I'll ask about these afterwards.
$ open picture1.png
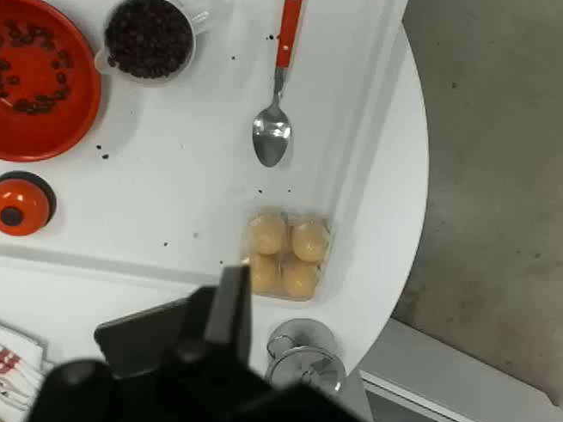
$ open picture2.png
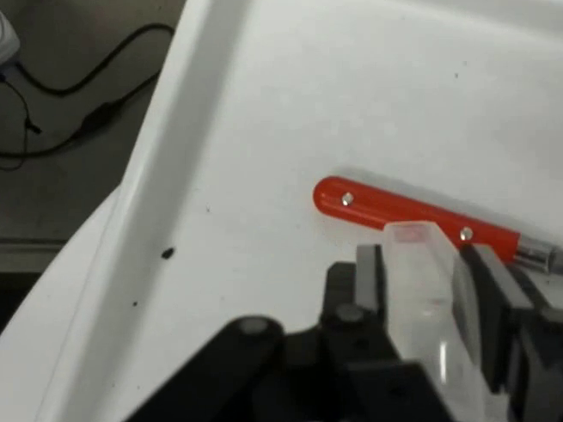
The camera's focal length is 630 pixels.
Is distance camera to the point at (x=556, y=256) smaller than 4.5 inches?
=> No.
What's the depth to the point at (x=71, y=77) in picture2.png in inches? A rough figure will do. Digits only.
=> 47
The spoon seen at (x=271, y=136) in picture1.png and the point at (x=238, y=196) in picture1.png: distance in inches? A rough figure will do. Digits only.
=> 3
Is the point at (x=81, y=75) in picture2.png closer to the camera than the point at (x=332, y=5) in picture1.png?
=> No.
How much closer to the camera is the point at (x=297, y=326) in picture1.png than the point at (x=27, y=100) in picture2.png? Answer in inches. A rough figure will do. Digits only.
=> 16
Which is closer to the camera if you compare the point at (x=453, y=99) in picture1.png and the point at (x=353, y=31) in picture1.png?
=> point at (x=353, y=31) in picture1.png
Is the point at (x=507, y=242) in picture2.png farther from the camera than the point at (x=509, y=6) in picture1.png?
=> No.
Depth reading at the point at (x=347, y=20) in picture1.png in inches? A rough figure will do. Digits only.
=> 25
